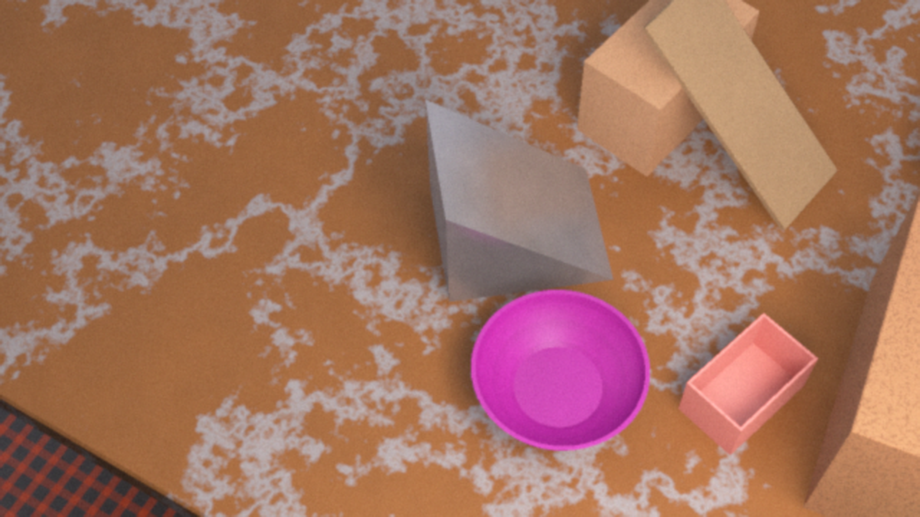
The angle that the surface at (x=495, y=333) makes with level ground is 56°.
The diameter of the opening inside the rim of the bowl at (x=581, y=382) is 10 centimeters.
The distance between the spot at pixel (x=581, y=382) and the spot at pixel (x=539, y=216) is 11 centimeters.
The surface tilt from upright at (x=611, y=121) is 0°.
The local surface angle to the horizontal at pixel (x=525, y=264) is 90°.
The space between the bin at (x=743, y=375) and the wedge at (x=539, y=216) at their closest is 9 centimeters.
